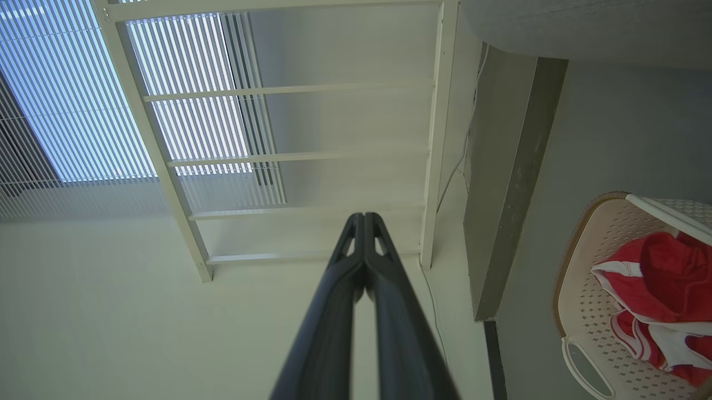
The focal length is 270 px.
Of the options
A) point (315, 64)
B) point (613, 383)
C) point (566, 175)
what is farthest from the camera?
point (315, 64)

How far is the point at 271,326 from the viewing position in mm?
1005

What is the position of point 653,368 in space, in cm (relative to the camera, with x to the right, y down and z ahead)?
(45.9, 26.3, 38.6)

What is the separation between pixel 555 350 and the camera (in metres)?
0.68

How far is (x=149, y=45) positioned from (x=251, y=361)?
1.06m

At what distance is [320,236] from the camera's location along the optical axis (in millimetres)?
1082

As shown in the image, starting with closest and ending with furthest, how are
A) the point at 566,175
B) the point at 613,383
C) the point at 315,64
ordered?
the point at 613,383
the point at 566,175
the point at 315,64

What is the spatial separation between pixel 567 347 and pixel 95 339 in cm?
150.5

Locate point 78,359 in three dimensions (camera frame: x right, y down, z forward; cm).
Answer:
(-106.9, 62.3, 97.5)

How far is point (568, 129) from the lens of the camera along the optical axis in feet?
1.96

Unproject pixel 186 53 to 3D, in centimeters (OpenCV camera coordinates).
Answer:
(-48.3, -41.3, 75.7)

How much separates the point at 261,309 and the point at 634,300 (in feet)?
3.41

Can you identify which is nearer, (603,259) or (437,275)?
(603,259)

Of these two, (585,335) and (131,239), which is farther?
(131,239)

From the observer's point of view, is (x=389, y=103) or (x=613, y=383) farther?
(x=389, y=103)

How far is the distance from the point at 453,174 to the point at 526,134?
448 millimetres

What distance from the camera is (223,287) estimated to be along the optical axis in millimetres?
1062

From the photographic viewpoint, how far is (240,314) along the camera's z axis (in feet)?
3.36

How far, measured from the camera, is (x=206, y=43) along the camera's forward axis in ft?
2.47

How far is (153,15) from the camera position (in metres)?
0.65

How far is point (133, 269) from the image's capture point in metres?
1.09

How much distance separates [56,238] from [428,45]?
1741mm

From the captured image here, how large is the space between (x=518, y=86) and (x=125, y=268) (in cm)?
153.2
